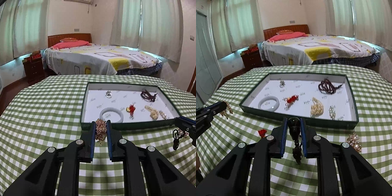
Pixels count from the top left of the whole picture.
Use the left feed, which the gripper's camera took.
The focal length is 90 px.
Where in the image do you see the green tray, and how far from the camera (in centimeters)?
[132,125], 21.2 centimeters

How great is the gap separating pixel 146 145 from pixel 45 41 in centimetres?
250.7

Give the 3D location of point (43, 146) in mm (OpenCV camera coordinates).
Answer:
(-137, 118, 177)

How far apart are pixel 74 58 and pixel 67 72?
272 millimetres

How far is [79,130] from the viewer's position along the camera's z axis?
0.750ft

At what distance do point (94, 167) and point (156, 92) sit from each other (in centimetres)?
41.1

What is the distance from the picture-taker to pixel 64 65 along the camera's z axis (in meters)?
1.085

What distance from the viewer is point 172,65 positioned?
48.60 inches

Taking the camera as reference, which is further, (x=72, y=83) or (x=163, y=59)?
(x=163, y=59)

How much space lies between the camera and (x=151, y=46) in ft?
4.354

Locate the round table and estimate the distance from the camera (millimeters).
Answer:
(39, 105), 301 millimeters

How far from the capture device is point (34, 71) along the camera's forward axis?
1.623 meters

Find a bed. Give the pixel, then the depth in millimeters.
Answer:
(100,60), 633 millimeters

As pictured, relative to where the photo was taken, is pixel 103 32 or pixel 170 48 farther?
pixel 103 32

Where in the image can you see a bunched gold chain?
(100, 129)

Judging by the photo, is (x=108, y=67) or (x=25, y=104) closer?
(x=25, y=104)

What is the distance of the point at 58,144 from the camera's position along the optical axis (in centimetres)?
18.8

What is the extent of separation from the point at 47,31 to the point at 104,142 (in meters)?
2.547

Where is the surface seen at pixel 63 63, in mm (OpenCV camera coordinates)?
(-463, -458, 1102)

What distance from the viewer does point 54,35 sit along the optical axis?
1.783 metres

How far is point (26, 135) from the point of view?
0.193m
